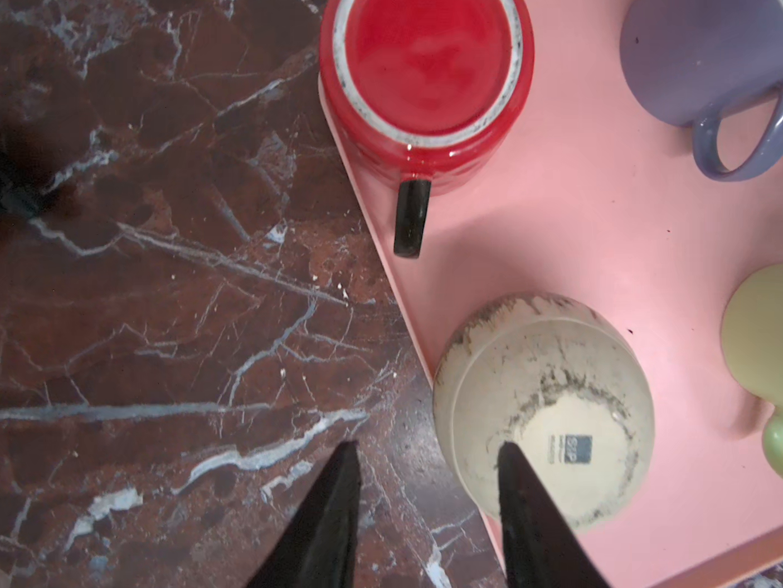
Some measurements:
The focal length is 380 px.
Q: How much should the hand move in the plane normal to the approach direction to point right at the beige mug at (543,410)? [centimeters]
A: right: 4.3, down: 2.7
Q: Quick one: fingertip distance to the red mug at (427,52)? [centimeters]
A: 12.9
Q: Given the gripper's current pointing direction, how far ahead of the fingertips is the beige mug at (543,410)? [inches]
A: 1.6
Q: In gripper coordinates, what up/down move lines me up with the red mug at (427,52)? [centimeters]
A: up: 8.7
